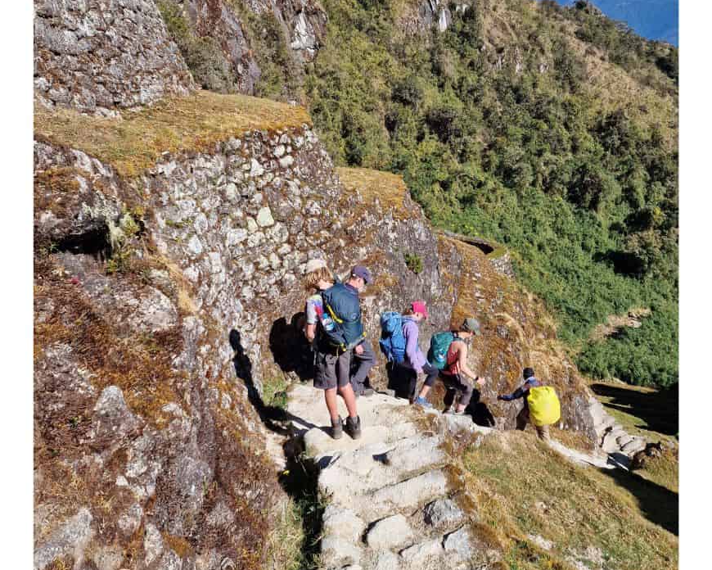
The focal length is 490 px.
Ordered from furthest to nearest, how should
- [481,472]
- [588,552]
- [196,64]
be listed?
[196,64] > [481,472] > [588,552]

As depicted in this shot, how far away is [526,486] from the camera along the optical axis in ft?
23.3

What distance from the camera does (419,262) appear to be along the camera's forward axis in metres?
13.3

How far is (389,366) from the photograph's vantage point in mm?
10075

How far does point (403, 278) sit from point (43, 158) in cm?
827

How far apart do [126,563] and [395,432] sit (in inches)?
152

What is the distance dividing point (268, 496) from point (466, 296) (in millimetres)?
11813

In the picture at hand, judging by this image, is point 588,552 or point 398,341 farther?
point 398,341

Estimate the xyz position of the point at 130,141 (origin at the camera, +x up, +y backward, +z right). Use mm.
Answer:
(2427, -8293, -3811)

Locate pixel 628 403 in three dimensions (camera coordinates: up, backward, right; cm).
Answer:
(-516, -2137, 1186)

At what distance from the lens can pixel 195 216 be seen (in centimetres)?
834

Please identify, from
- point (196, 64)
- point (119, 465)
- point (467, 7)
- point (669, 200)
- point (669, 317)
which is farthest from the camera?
point (467, 7)

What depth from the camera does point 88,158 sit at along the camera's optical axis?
260 inches

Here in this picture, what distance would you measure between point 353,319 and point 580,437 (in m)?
10.9

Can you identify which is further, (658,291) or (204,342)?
(658,291)

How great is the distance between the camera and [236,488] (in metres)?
5.71

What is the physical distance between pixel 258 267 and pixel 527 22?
164 feet

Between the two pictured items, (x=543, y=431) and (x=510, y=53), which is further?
(x=510, y=53)

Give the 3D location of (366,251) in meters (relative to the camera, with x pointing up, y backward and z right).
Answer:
(0.80, -11.60, 0.24)

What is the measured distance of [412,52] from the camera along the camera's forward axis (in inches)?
1540

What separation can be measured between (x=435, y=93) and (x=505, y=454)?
35.4 metres

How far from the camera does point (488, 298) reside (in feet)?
55.8

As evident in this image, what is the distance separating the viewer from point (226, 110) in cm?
1059
